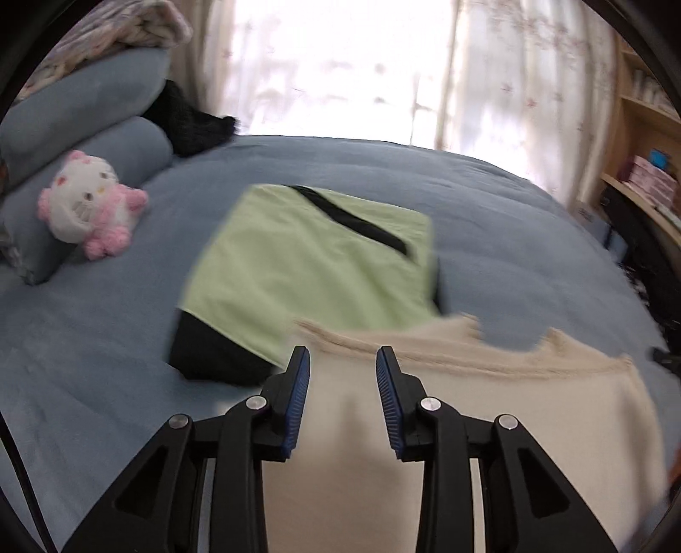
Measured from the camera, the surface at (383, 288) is 270 mm away.
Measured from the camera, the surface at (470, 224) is 475 mm away.
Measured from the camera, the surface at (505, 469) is 44 mm away.
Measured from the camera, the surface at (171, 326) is 253 mm away.
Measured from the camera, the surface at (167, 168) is 630 mm away.
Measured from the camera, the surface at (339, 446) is 157 mm away.
